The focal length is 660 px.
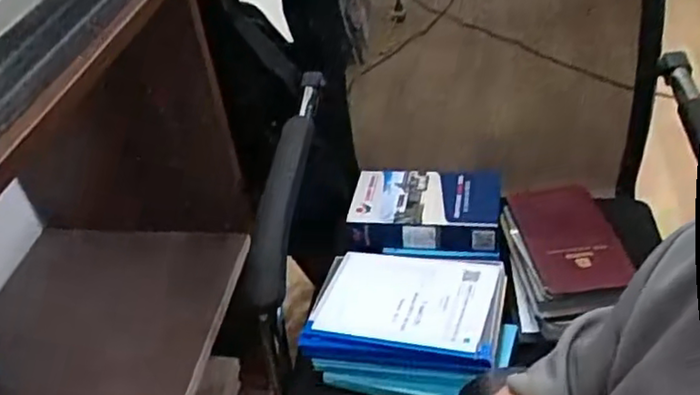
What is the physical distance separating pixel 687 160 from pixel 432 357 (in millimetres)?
1041

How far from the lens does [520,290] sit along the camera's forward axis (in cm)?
83.8

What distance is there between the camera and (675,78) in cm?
90.2

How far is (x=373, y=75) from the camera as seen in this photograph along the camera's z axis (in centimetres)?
248.5

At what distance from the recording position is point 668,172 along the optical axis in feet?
4.818

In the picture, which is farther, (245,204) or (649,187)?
(649,187)

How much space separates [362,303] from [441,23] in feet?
7.040

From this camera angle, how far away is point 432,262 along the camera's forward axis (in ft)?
2.631

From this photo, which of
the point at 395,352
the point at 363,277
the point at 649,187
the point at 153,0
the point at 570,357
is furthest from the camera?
the point at 649,187

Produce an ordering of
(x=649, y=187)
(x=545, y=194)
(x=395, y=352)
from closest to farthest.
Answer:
(x=395, y=352) → (x=545, y=194) → (x=649, y=187)

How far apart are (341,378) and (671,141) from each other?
1043 millimetres

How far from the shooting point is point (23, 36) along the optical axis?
0.485 meters

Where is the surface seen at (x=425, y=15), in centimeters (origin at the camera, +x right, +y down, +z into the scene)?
(29.4, -71.5, 260.6)

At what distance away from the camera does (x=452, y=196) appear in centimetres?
92.1

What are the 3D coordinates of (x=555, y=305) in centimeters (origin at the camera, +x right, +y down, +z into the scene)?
(23.1, 12.1, 74.4)

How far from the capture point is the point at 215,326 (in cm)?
81.4

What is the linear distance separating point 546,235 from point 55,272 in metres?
0.621

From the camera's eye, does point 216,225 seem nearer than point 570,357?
No

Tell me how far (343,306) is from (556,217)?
290 millimetres

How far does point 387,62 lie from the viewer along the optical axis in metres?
2.483

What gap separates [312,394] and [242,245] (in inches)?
8.92

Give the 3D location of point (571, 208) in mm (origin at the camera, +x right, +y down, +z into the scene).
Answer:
(281, 14, 844)

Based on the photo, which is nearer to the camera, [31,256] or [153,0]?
[153,0]
